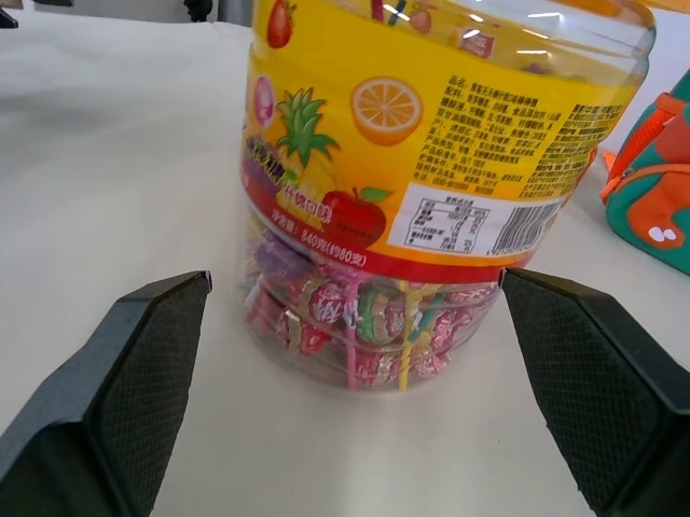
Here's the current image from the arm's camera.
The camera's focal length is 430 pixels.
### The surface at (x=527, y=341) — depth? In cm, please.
Its depth is about 9.0 centimeters.

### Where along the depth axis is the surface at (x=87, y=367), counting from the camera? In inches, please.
The camera is 2.4 inches from the surface at (x=87, y=367).

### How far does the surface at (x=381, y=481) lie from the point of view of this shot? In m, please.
Close to 0.151 meters.

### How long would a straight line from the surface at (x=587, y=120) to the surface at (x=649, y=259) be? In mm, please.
I get 298 millimeters.

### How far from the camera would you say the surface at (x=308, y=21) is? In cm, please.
Approximately 10.8 centimeters.

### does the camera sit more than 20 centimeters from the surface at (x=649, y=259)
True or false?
true

